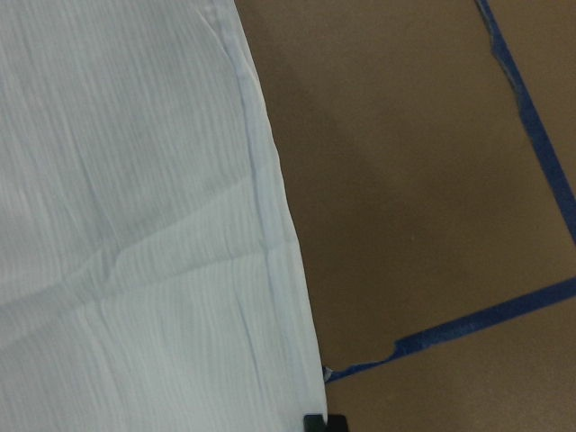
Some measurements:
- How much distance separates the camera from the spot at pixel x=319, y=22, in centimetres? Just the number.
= 26
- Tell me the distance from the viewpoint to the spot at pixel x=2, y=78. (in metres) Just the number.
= 0.28
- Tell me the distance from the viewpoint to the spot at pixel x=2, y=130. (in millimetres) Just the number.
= 273
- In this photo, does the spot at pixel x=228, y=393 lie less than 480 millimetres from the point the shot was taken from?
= yes
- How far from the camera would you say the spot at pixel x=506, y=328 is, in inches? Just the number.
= 9
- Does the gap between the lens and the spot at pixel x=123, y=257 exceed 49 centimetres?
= no
